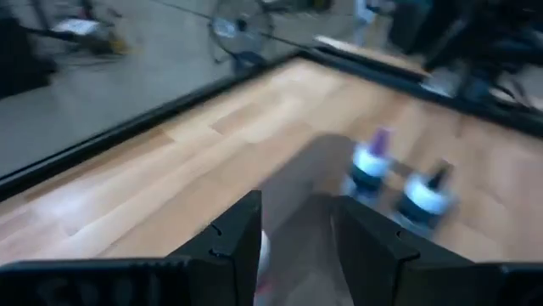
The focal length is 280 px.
| distance from camera to the small grey tray at (296, 184) | 36.1 cm |
| the spot at (69, 164) or the spot at (387, 277) farther away | The spot at (69, 164) |
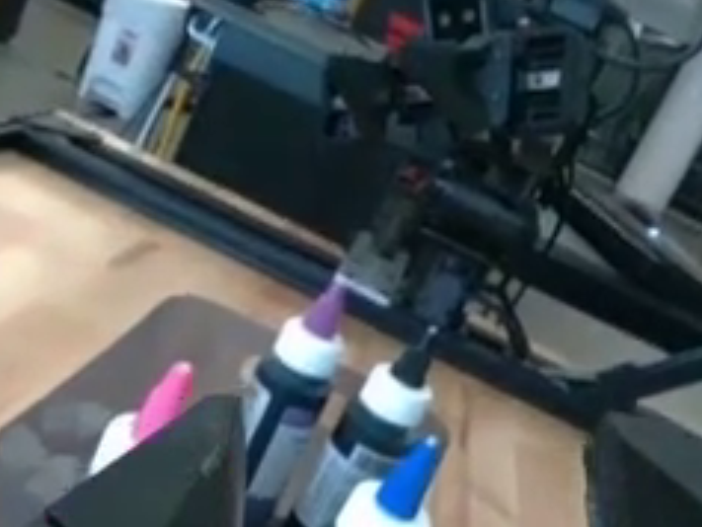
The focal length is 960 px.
| distance from camera to the bottles at (359, 507) | 29.8 cm |
| the spot at (635, 291) or the spot at (650, 392) farther away | The spot at (635, 291) |
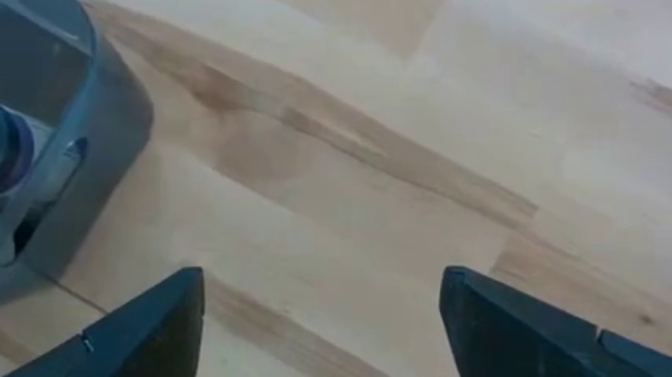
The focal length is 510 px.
| distance from camera to the spot at (115, 144) | 22.6 cm |
